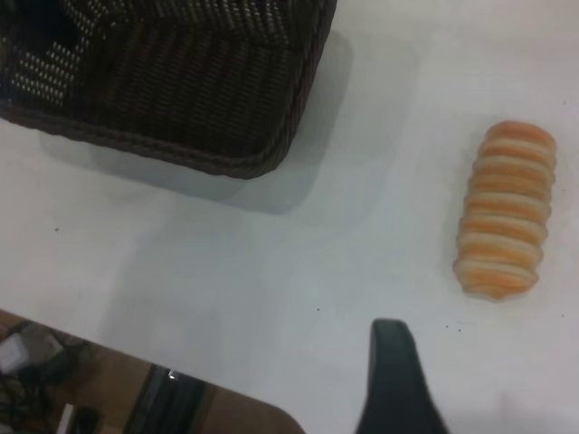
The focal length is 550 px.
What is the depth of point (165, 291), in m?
0.514
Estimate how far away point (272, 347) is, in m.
0.476
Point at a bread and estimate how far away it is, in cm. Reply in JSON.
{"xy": [505, 221], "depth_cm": 42.6}
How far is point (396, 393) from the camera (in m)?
0.093
